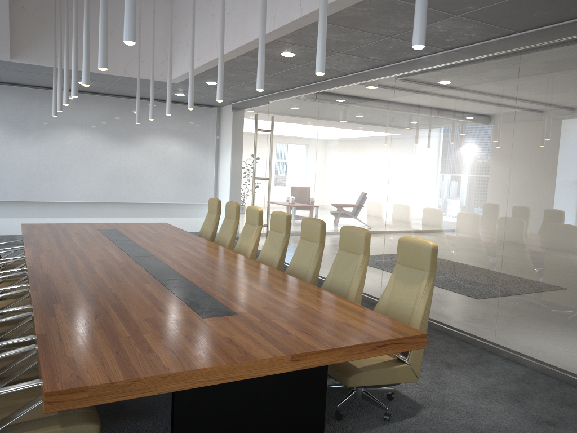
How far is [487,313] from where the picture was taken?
5.70m

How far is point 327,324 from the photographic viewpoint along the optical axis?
343cm

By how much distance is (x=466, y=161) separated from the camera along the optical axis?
5.96 meters

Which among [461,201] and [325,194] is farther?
[325,194]

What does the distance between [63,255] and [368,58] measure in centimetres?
458

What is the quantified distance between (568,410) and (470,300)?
5.77 feet

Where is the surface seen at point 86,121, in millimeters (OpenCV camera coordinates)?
(-4628, -2175, 11449)

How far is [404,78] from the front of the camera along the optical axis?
689 centimetres

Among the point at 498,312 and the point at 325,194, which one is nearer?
the point at 498,312

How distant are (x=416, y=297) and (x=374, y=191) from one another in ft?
11.3

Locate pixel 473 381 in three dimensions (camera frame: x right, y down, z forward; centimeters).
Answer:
(178, 159, 480)

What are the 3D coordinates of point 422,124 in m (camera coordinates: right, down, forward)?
(1.77, -1.22, 6.59)

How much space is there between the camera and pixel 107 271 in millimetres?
4743

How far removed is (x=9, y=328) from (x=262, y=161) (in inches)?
286

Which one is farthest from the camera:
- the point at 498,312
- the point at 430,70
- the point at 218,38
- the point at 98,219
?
the point at 98,219

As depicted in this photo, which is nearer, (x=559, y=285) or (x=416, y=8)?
(x=416, y=8)

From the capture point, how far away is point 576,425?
13.2 feet

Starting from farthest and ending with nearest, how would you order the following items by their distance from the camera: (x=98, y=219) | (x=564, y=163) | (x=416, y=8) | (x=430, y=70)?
(x=98, y=219) > (x=430, y=70) > (x=564, y=163) > (x=416, y=8)

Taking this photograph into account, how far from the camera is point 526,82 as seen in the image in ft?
17.3

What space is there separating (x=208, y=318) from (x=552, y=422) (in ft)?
9.63

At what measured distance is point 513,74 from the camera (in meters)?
5.40

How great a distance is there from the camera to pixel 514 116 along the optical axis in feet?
17.7

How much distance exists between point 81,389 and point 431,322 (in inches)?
198
